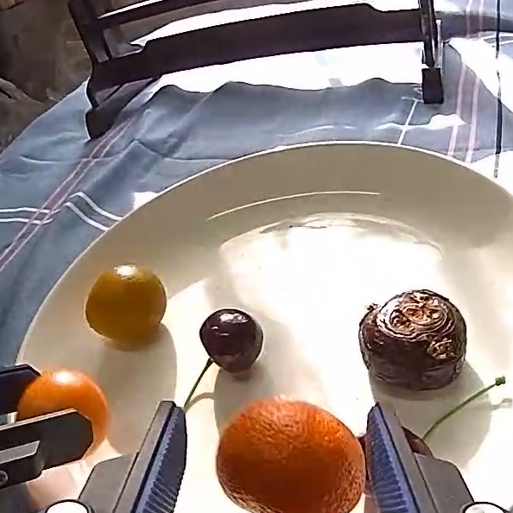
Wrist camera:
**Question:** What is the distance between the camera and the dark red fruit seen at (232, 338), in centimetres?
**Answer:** 22.7 cm.

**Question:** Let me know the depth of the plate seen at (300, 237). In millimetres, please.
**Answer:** 296 mm.

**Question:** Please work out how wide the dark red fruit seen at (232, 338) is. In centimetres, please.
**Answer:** 2.9 cm.

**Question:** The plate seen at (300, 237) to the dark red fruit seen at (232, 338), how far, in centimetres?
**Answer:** 9.1 cm.

